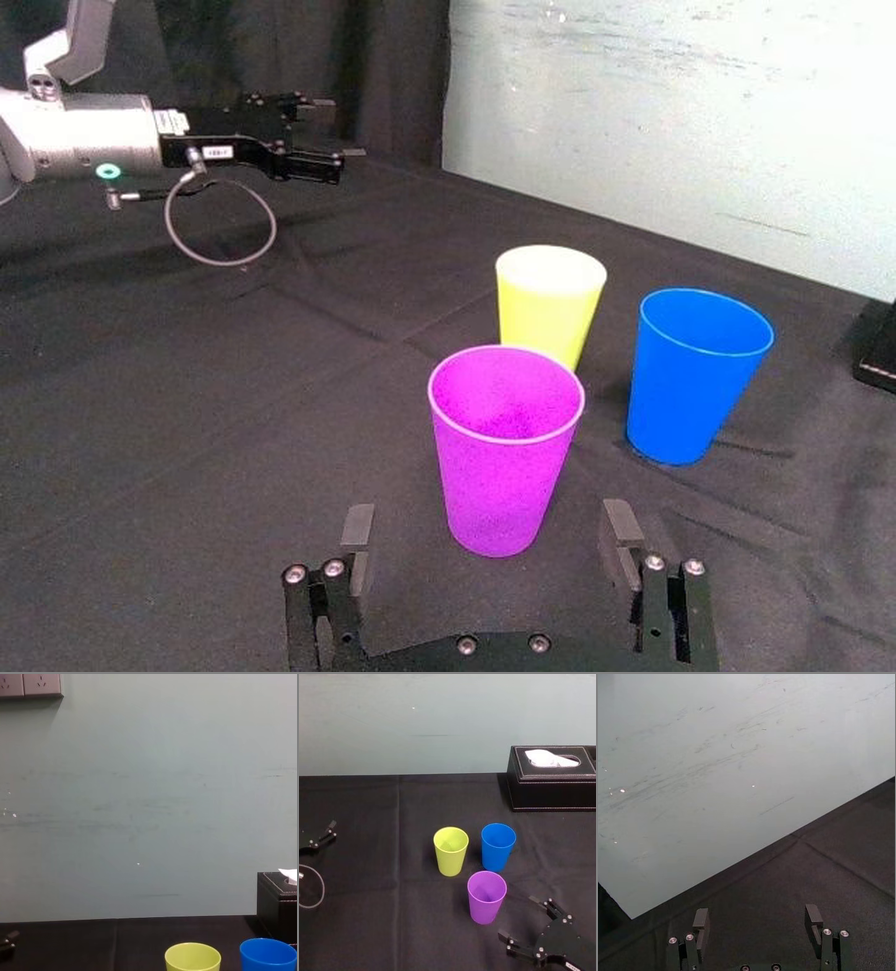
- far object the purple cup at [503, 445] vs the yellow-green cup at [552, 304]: the yellow-green cup
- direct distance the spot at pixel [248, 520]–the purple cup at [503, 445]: 14 cm
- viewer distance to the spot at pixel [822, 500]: 28 cm
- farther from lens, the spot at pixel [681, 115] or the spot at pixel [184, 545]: the spot at pixel [681, 115]
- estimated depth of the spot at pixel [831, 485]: 29 cm
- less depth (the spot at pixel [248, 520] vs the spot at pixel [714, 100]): the spot at pixel [248, 520]
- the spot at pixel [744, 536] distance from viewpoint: 26 cm
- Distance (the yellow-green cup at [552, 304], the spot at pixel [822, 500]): 17 cm
